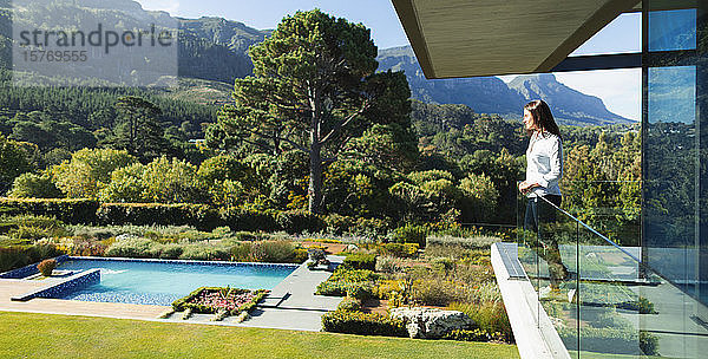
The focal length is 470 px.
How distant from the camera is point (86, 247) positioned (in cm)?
1204

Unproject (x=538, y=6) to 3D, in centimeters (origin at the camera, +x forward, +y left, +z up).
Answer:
(396, -156, 146)

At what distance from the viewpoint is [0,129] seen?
30344 mm

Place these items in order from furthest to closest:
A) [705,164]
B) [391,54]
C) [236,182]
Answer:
[391,54] > [236,182] > [705,164]

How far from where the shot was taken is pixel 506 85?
54.5 m

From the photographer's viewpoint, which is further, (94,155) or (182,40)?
(182,40)

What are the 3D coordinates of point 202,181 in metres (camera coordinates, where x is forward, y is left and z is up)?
(18.08, 5.83, -0.07)

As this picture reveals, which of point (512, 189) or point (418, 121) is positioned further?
point (418, 121)

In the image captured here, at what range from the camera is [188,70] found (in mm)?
45969

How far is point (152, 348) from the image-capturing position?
5605 mm

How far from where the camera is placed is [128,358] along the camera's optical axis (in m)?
5.35

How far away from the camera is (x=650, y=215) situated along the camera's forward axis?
383 cm

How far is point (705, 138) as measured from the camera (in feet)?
10.5

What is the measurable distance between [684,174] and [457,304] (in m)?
4.44

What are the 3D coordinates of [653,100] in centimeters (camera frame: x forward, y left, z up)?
(388, -247, 65)

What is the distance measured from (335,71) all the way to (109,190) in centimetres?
998

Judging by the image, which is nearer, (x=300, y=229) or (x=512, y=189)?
(x=300, y=229)

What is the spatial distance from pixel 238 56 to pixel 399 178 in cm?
3611

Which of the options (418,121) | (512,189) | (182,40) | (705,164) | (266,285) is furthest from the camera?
(182,40)

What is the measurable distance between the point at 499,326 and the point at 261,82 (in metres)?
11.2

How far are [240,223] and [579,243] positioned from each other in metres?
13.5

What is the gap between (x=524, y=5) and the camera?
12.8ft

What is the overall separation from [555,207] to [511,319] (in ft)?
4.73
